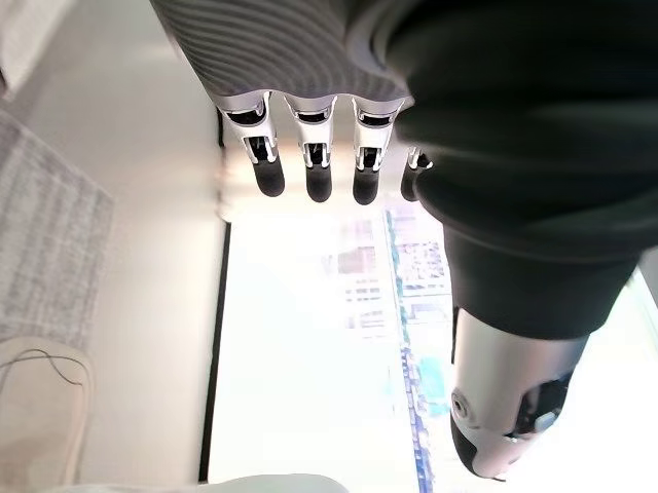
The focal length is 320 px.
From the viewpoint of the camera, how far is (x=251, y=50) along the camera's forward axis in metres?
0.066

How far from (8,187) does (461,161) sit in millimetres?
1104

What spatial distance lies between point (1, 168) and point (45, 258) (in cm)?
24.0

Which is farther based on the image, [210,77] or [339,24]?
[210,77]

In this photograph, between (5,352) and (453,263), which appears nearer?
(453,263)

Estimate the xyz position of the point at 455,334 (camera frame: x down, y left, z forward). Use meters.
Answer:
(0.019, -0.033, 0.086)

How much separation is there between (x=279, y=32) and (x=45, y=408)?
1165 mm

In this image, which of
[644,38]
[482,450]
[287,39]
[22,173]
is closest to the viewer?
[644,38]

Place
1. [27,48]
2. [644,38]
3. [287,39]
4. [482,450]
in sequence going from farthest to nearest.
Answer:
[27,48] > [482,450] > [287,39] > [644,38]

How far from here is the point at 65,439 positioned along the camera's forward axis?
0.898 metres

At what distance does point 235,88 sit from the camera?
0.261ft

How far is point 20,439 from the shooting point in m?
0.766

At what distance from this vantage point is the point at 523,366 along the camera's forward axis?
73 mm

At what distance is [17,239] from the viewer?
79.7 centimetres

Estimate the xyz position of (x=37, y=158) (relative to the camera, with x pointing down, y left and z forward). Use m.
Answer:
(-0.284, 0.796, 0.857)

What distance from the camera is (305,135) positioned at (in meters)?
0.147

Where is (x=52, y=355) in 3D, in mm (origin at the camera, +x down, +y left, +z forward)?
(250, 768, 874)

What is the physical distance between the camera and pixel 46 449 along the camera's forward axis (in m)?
0.837

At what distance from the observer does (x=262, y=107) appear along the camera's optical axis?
106 millimetres

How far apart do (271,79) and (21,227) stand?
106.6cm

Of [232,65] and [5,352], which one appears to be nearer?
[232,65]

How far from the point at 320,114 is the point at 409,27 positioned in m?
0.083

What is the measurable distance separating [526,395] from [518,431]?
0.059 ft
